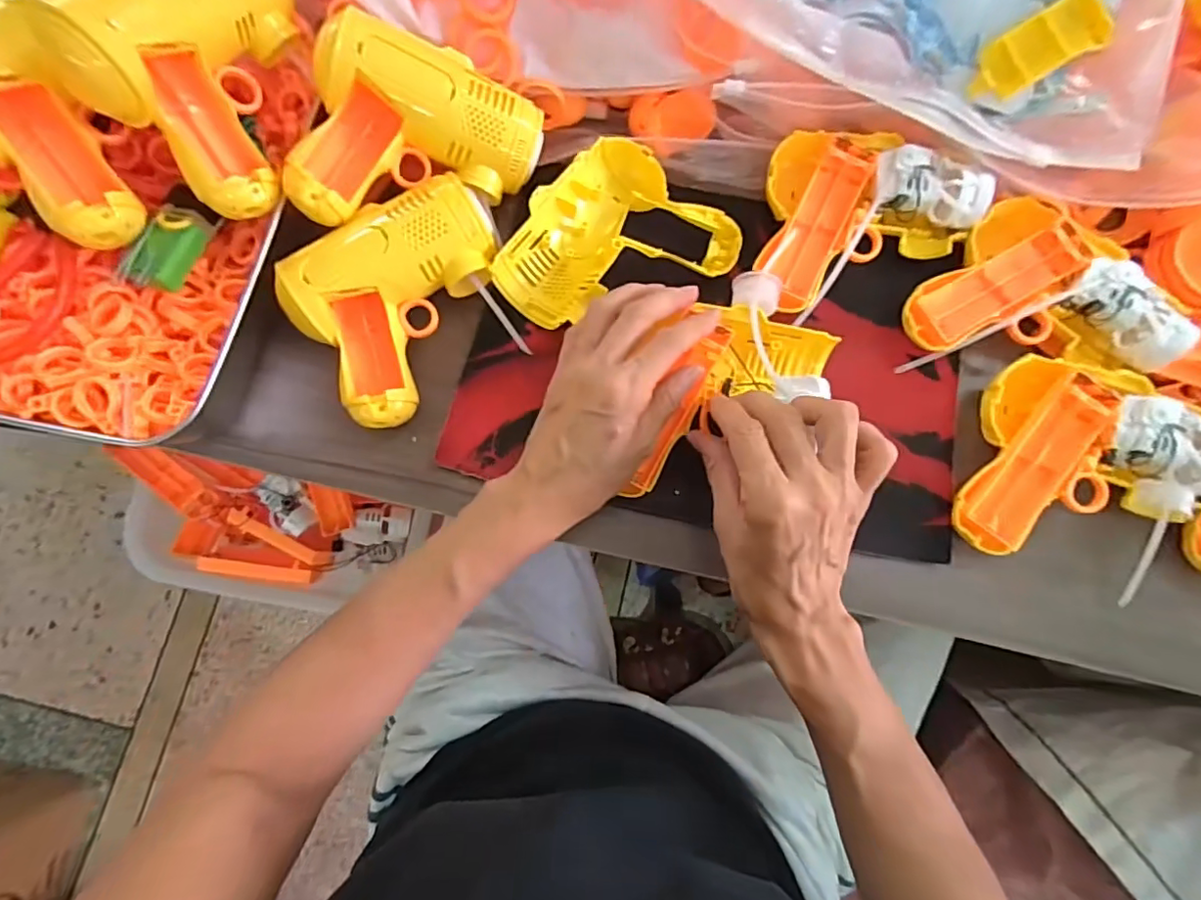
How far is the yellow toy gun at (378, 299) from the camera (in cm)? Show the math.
Endpoints: (299, 332), (488, 215)
True size ≈ 13.8 cm
Size in the image = √((488 − 299)² + (332 − 215)²) = 222 px
Focal length ≈ 560 px
Distance = focal length × true size ÷ size in the image = 560 × 13.8 ÷ 222 = 34.8 cm
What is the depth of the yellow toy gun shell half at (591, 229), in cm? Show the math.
Endpoints: (659, 161), (527, 319)
True size ≈ 13.9 cm
Size in the image = √((659 − 527)² + (319 − 161)²) = 206 px
Distance = focal length × true size ÷ size in the image = 560 × 13.9 ÷ 206 = 37.8 cm
